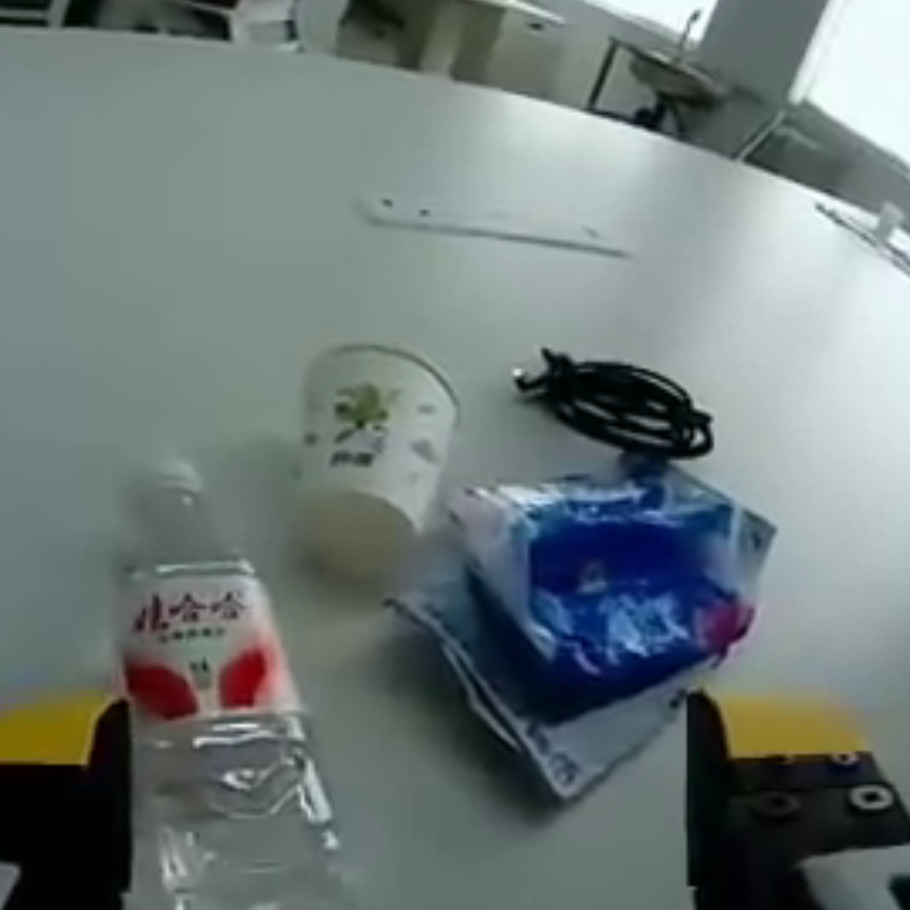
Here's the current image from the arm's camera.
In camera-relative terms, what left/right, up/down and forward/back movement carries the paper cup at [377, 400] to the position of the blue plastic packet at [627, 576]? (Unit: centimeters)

11.0 right; 7.9 down; 0.9 forward

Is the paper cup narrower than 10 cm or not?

yes

